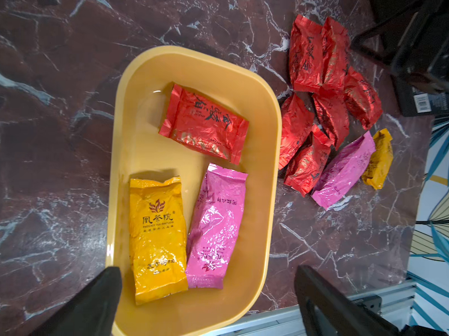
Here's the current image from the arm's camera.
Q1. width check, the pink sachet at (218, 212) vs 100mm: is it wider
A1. nope

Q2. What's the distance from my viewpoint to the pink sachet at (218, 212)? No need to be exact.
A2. Approximately 215mm.

